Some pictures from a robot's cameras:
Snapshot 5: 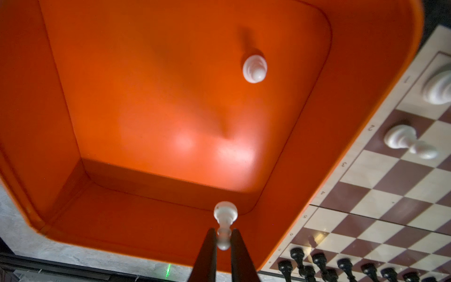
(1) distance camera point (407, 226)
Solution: I'd estimate 158 mm.
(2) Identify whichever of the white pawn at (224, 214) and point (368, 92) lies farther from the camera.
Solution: The white pawn at (224, 214), I'd say.
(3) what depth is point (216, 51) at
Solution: About 105 mm.
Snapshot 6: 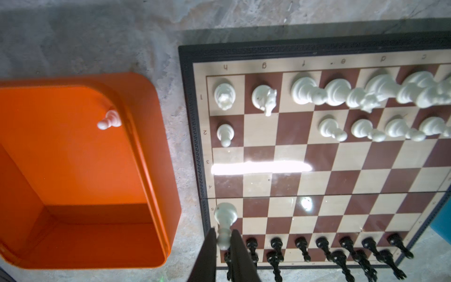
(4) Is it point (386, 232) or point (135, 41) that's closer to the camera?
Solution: That's point (135, 41).
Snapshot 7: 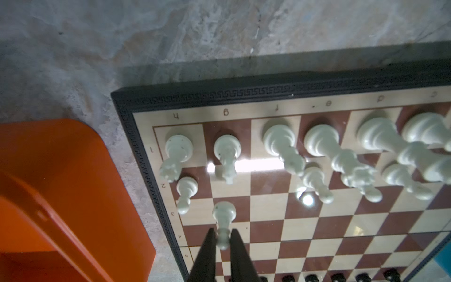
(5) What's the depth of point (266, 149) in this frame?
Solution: The camera is 104 mm from point (266, 149).
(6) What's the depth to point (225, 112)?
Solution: 98 mm from the camera.
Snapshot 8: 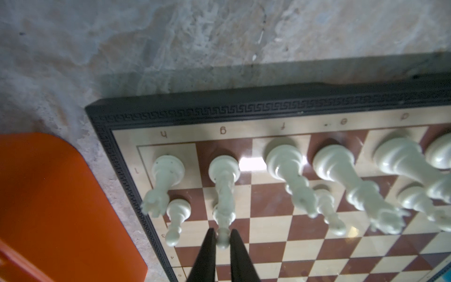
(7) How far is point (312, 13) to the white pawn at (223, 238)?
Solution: About 110 mm.
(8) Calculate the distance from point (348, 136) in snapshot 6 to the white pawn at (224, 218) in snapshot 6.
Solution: Looks like 139 mm.
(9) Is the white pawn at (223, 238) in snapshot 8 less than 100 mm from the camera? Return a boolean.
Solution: True
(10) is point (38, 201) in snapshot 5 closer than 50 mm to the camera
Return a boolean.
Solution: False
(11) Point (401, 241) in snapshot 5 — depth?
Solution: I'd say 170 mm.
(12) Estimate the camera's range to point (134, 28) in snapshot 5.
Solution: Somewhere near 101 mm.
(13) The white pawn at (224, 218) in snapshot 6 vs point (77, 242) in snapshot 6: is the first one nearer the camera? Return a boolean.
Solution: True
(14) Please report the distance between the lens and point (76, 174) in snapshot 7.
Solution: Its depth is about 99 mm.
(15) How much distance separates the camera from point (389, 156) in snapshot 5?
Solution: Looks like 121 mm.
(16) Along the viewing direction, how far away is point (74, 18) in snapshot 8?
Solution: 72 mm from the camera.
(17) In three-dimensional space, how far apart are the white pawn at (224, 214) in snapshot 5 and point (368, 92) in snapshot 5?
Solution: About 94 mm.
